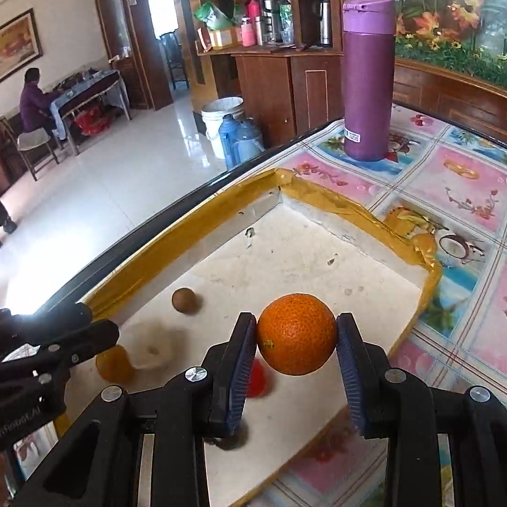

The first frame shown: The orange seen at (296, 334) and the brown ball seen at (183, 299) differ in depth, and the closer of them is the orange.
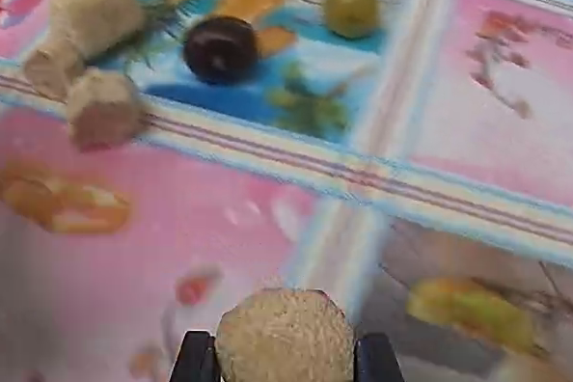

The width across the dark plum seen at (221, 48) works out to 3 cm.
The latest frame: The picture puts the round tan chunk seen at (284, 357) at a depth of 11 cm.
